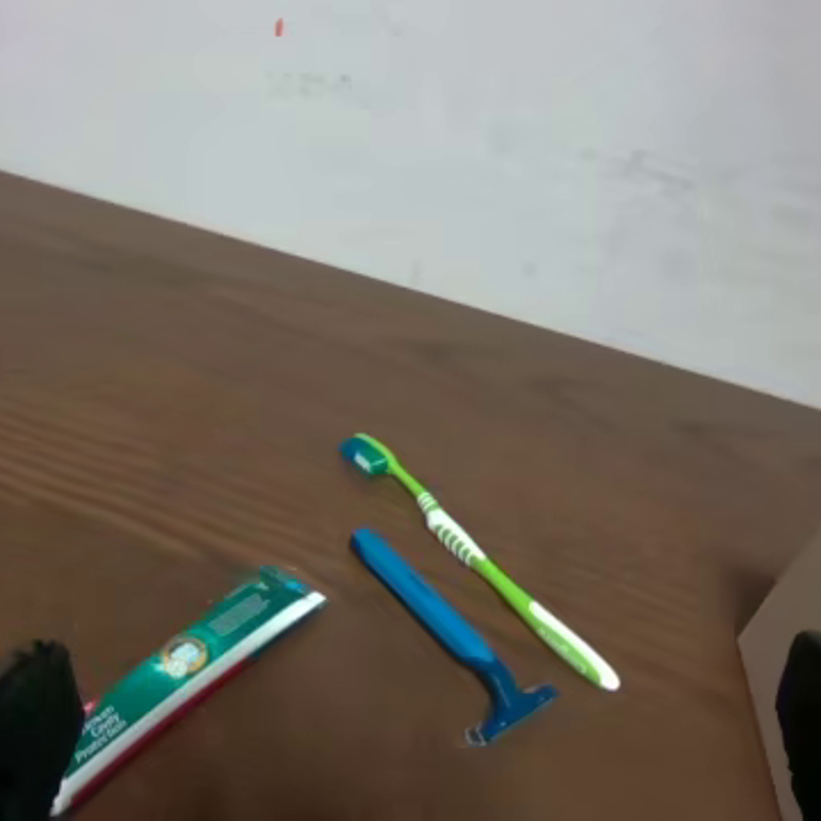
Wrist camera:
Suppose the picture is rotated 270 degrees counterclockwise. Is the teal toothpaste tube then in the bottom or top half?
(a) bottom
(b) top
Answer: (b)
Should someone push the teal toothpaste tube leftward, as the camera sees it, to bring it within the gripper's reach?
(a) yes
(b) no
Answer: (b)
